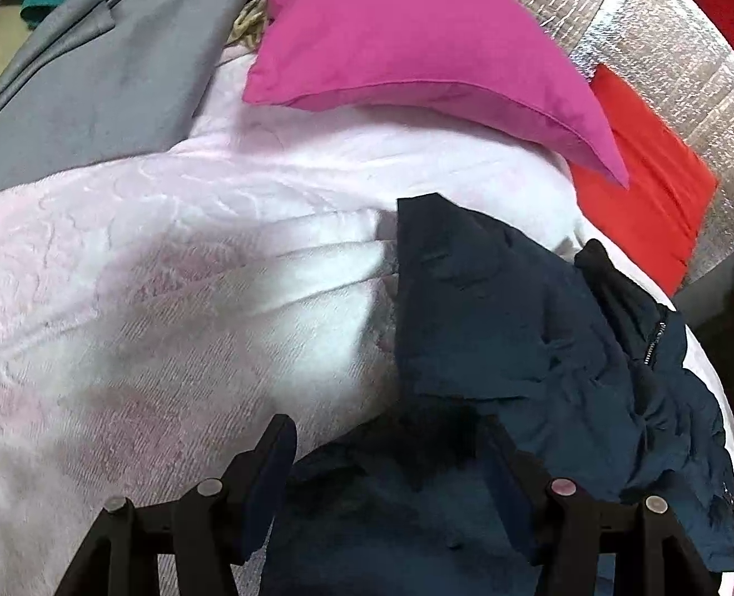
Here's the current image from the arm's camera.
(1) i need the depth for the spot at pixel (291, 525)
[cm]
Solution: roughly 11.9 cm
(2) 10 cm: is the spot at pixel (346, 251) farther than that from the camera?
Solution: yes
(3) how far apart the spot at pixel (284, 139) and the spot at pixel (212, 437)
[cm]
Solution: roughly 24.4 cm
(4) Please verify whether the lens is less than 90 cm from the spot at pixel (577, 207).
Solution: yes
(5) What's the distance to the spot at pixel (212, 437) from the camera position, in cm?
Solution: roughly 12.9 cm
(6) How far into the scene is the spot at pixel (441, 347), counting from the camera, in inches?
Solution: roughly 6.4 in
